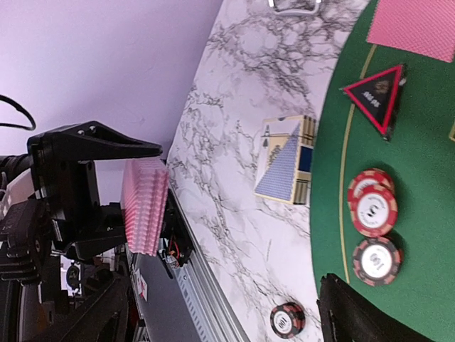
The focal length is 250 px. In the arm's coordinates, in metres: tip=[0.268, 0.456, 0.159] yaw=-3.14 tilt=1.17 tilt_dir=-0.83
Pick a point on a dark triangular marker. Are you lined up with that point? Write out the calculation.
Dark triangular marker: at (375, 94)
Spot straight below the gripper: (365, 259)
Gap right in the picture ≈ 0.034 m
Gap up in the picture ≈ 0.131 m
Picture right, in the arm's axes = (cos(yaw), sin(yaw)) = (cos(-3.14), sin(-3.14)) = (-1.000, -0.002)
Picture up, in the arm's axes = (-sin(yaw), cos(yaw)) = (0.002, -1.000)
Move = gap right * picture right + gap up * picture up = 0.034 * (-1.000, -0.002) + 0.131 * (0.002, -1.000) = (-0.034, -0.131) m
Target = tip + move = (0.268, 0.456) + (-0.034, -0.131) = (0.234, 0.325) m
Length of the move = sqrt((-0.034)^2 + (-0.131)^2) = 0.135 m
Lined up (within 0.02 m)? 0.135 >= 0.02, so no
